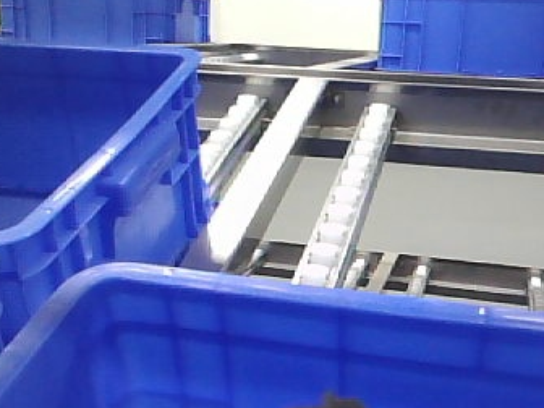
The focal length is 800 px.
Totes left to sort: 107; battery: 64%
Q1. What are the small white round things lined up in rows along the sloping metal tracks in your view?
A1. Rollers

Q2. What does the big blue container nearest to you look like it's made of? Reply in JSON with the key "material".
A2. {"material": "plastic"}

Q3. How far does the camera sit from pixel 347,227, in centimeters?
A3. 77.5

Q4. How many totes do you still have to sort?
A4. I still have 107 totes left to sort.

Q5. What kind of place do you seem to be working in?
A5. A warehouse or factory storage area

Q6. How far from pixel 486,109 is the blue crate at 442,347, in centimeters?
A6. 69.9

